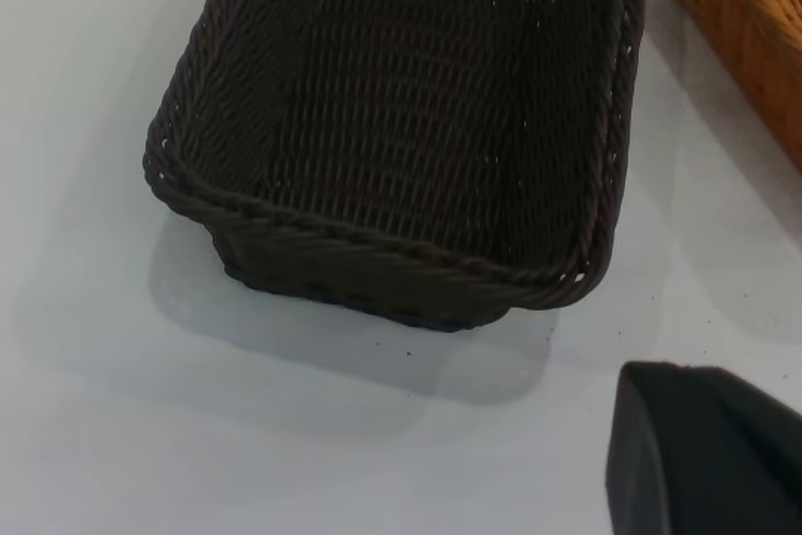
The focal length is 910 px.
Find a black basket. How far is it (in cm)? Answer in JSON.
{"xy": [391, 125], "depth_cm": 52.0}
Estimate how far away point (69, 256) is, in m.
0.473
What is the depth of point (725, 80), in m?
0.567
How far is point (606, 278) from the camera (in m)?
0.482
